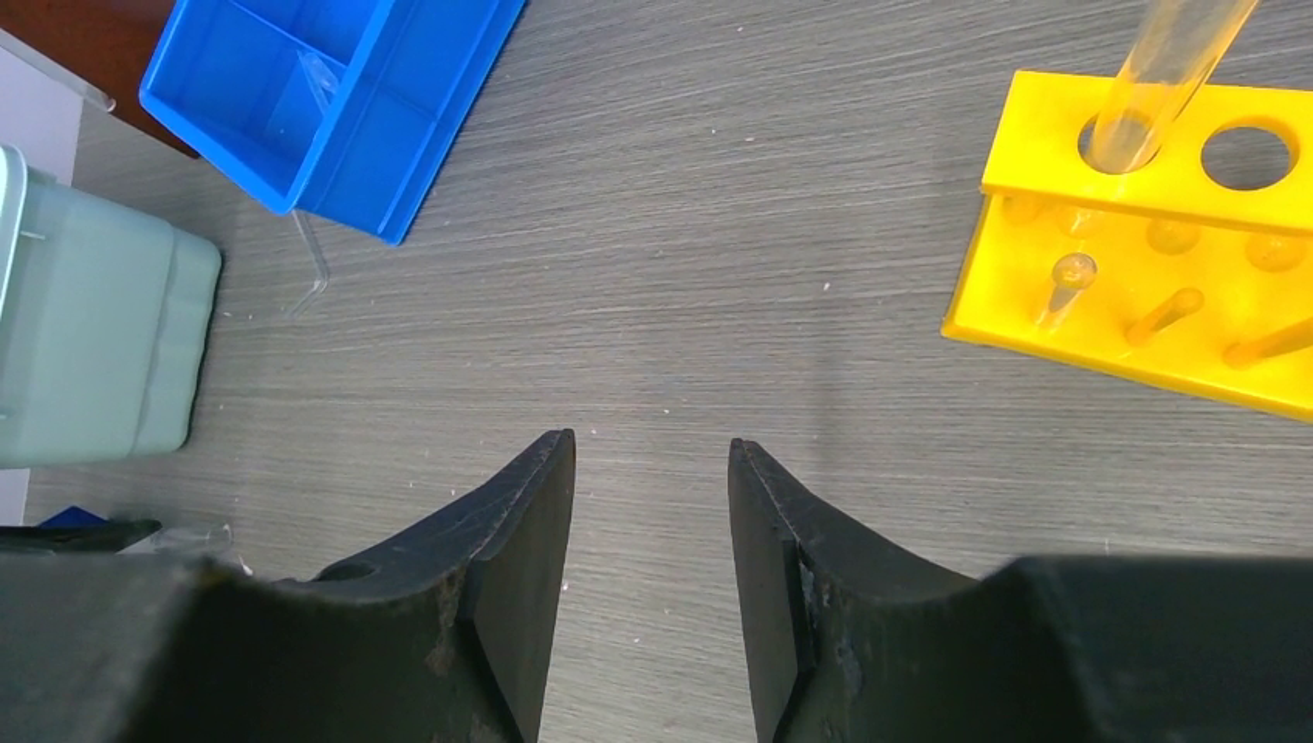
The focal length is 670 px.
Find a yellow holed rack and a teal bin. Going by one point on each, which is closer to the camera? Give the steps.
Yellow holed rack: at (1191, 344), depth: about 25.1 cm
Teal bin: at (107, 274), depth: about 44.5 cm
Depths: 25.1 < 44.5
Answer: yellow holed rack
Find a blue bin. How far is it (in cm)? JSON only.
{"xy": [302, 84], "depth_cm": 50.3}
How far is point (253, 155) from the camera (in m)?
0.43
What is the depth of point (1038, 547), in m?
0.28
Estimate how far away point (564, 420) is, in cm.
38.0
